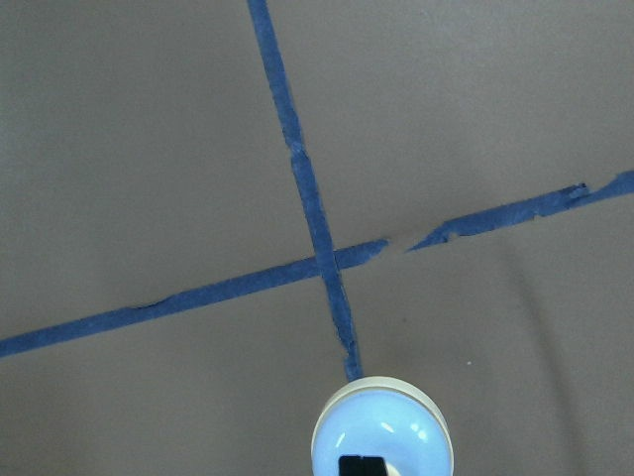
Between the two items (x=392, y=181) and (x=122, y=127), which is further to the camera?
(x=122, y=127)

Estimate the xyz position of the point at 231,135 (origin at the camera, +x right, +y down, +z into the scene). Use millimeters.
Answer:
(-46, -53, 242)

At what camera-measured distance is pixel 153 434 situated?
242 millimetres

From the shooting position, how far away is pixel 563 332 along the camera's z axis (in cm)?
20.9

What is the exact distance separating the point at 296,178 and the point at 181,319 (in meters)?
0.096

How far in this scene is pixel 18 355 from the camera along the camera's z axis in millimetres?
258

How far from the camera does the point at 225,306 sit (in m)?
0.238

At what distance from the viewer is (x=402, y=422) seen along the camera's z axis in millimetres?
191

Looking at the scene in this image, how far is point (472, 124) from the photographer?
221mm

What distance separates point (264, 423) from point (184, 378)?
48mm

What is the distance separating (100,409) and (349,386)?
13.8 centimetres

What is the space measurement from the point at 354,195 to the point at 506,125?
8.0 cm

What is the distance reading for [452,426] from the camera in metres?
0.216

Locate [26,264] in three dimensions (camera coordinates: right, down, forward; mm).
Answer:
(-166, 16, 260)

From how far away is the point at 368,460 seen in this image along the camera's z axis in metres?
0.185

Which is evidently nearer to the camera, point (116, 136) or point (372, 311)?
point (372, 311)

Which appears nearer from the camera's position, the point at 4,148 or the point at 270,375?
the point at 270,375

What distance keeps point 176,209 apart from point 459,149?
14.9cm

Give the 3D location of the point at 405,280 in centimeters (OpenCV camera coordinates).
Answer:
(4.2, 2.1, 22.3)

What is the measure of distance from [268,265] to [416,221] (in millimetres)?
77

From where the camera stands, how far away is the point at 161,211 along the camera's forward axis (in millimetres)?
247
